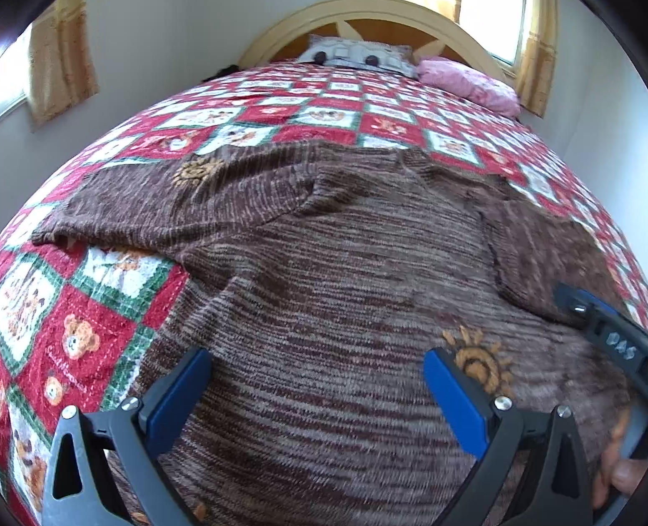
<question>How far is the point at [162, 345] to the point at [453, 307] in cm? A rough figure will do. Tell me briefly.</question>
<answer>Just about 16 cm.</answer>
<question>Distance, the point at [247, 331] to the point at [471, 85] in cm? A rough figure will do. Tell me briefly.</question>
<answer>Roughly 142 cm.</answer>
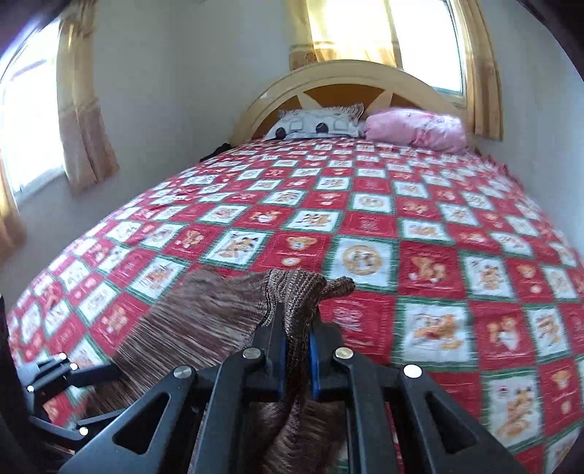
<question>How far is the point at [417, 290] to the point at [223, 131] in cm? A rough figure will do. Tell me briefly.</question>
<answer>Just about 196 cm.</answer>
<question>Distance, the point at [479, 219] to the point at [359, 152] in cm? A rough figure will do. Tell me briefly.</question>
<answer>Roughly 58 cm.</answer>
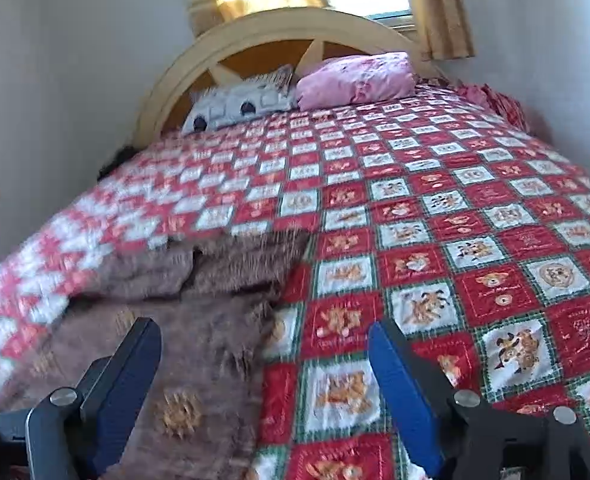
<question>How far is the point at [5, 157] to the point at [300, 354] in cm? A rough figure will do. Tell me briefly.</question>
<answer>Just about 202 cm.</answer>
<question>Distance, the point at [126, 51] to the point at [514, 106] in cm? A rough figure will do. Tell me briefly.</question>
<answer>Roughly 232 cm.</answer>
